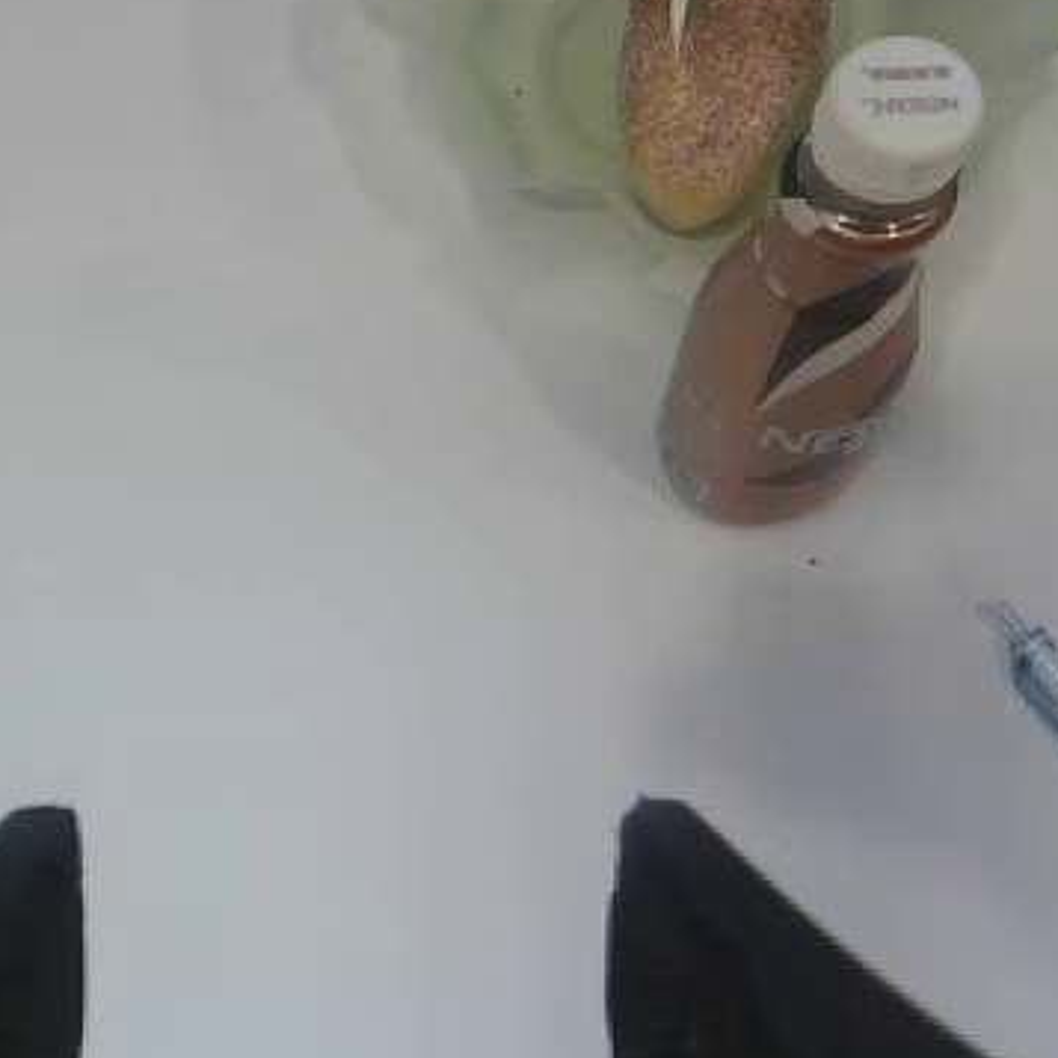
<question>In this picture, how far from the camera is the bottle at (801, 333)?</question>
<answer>34.7 cm</answer>
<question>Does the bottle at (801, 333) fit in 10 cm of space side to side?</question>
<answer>Yes</answer>
